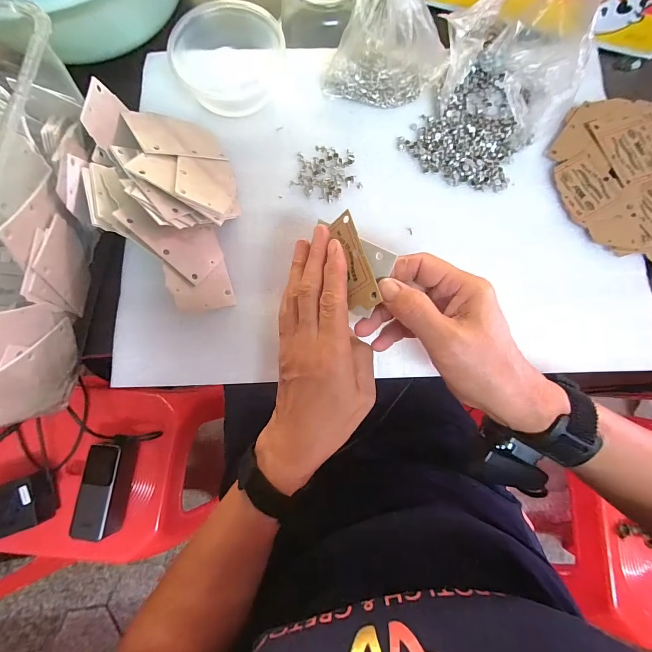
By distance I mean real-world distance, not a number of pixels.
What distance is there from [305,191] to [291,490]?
276 mm

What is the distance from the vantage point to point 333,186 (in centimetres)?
34.0

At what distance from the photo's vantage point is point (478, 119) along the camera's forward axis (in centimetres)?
35.4

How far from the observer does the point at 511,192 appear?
0.344 m

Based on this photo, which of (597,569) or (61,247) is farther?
(597,569)

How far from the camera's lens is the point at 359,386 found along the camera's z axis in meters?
0.248

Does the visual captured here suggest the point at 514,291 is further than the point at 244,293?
Yes

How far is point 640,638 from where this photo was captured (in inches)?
20.65

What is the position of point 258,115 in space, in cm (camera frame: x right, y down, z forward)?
(-7.4, -22.9, 35.2)

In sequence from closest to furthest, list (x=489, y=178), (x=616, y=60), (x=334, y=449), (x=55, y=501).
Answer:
1. (x=334, y=449)
2. (x=489, y=178)
3. (x=616, y=60)
4. (x=55, y=501)

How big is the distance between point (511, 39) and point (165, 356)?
0.468m

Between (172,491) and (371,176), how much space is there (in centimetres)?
58.4

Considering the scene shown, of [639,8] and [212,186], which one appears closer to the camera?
[212,186]

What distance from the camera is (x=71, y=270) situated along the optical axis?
28.9 centimetres

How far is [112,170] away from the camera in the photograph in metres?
0.286

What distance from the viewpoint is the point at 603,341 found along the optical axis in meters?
0.336

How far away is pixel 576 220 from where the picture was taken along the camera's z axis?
0.337 m

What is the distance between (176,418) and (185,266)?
39.5 centimetres

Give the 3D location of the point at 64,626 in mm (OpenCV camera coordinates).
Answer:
(-728, 827, 965)

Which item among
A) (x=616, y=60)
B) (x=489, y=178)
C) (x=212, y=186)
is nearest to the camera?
(x=212, y=186)

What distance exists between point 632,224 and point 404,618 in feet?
1.317

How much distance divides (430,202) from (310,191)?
124 millimetres

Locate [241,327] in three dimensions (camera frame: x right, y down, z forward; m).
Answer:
(-0.081, 0.000, 0.317)
